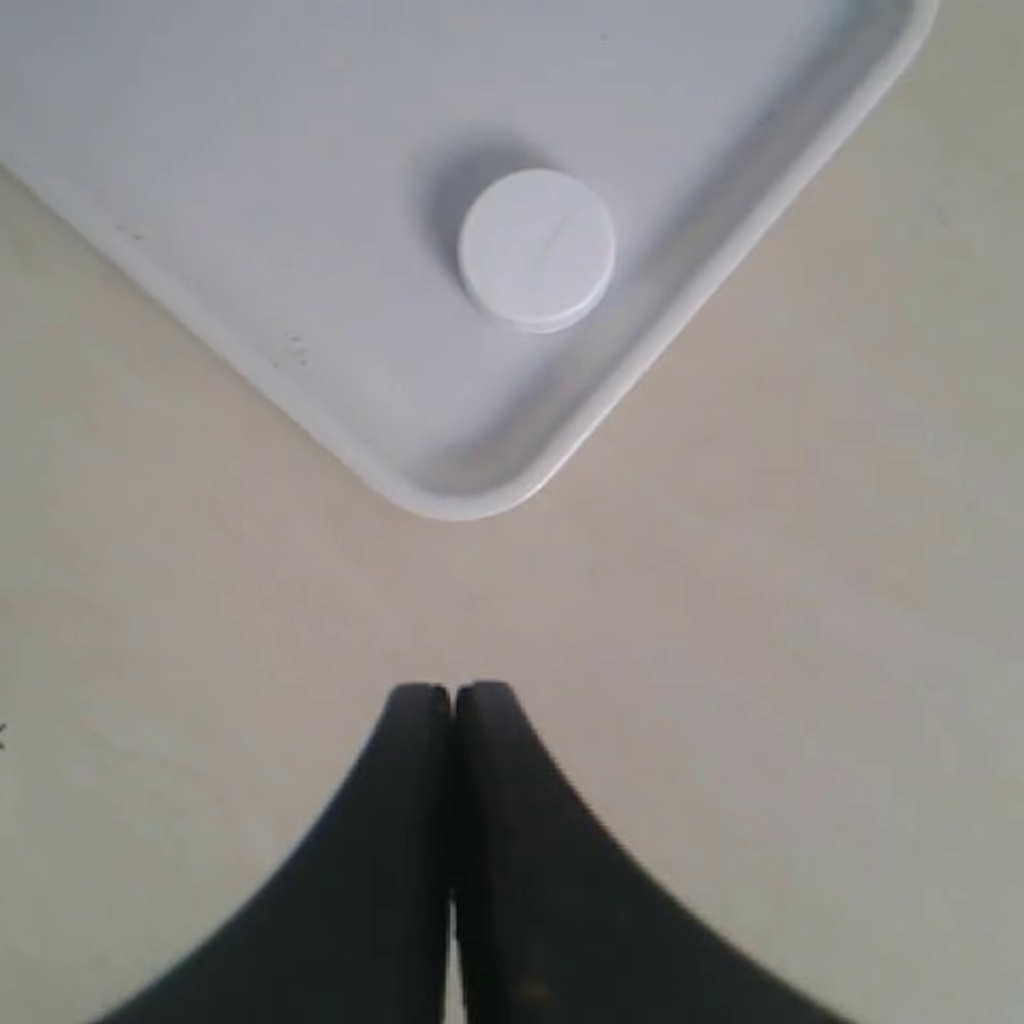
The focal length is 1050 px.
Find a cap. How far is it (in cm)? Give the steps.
Position in the image: (536, 250)
Endpoints: (467, 211), (608, 287)
Size in pixels = sqrt((608 - 467)^2 + (287 - 211)^2) = 160 px
True size: about 4.1 cm
Distance = focal length * true size / size in pixels = 1050 * 4.1 / 160 = 26.9 cm
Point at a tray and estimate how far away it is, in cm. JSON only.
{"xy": [193, 173], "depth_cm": 29.1}
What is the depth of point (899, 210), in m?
0.269
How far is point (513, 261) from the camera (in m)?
0.269
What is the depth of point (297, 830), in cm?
27.8
